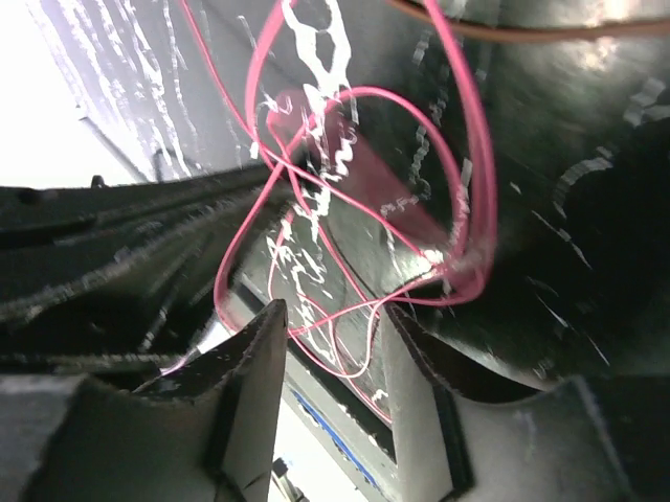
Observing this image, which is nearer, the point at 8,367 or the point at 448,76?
the point at 448,76

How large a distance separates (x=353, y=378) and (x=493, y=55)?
0.589ft

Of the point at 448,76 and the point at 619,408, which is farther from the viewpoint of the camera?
the point at 448,76

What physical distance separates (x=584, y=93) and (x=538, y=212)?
0.080 feet

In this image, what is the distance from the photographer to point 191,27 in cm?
16.2

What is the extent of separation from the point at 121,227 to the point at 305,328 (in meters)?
0.136

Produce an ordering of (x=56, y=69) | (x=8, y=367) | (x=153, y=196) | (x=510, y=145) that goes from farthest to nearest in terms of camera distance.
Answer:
(x=56, y=69) > (x=153, y=196) > (x=8, y=367) > (x=510, y=145)

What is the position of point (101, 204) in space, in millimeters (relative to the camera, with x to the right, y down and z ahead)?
(-72, -15, 123)

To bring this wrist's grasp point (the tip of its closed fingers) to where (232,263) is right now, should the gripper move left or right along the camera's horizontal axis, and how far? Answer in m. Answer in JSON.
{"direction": "left", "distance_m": 0.036}

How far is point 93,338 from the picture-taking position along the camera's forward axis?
0.420 feet

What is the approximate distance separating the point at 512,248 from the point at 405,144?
3.6 centimetres

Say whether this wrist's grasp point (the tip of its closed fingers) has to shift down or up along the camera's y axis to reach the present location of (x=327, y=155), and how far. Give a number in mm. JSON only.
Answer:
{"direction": "up", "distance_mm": 51}

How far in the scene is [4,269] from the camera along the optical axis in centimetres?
10.6

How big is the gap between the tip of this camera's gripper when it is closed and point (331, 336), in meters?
0.067

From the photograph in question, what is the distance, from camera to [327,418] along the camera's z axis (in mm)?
299

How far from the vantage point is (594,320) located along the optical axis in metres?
0.084

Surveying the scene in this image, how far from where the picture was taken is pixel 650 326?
75 millimetres

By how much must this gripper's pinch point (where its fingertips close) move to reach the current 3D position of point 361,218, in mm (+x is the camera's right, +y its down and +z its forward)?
(9, -32, -15)

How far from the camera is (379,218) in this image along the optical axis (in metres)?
0.126

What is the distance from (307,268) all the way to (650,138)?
14.6 centimetres

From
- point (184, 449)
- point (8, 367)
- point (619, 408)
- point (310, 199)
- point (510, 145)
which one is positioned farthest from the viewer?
point (310, 199)

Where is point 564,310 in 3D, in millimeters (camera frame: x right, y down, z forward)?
(49, 12, 89)

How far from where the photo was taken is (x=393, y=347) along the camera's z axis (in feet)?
0.382

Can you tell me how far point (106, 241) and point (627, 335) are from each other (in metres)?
0.132

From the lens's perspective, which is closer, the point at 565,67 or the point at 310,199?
the point at 565,67

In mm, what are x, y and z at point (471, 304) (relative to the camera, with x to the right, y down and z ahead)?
(36, 14, 112)

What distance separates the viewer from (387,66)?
0.306 feet
